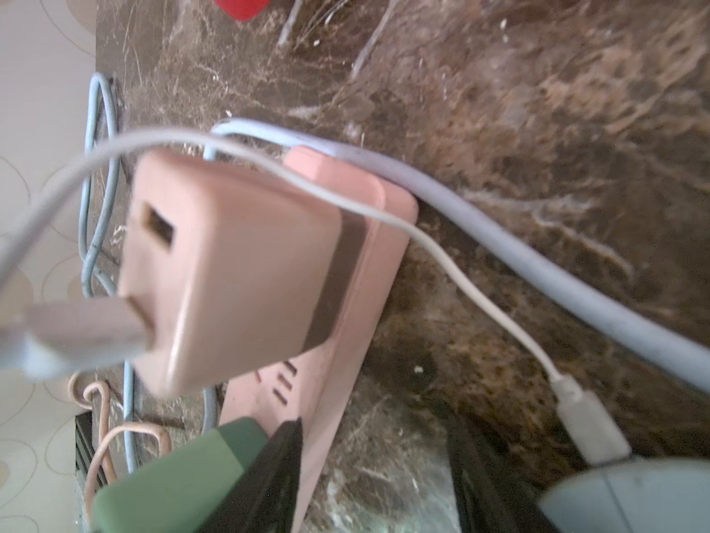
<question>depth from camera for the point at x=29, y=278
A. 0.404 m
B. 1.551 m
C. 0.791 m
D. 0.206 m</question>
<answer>A.</answer>
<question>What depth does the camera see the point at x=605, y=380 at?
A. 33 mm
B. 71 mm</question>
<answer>B.</answer>
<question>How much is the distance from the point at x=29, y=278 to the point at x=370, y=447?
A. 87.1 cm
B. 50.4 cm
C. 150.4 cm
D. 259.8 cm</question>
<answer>B.</answer>
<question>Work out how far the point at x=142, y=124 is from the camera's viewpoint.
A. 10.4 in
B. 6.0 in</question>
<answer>A.</answer>
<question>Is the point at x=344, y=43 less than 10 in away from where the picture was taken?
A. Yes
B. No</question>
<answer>A.</answer>
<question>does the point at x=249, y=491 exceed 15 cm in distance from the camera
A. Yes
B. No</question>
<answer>B.</answer>
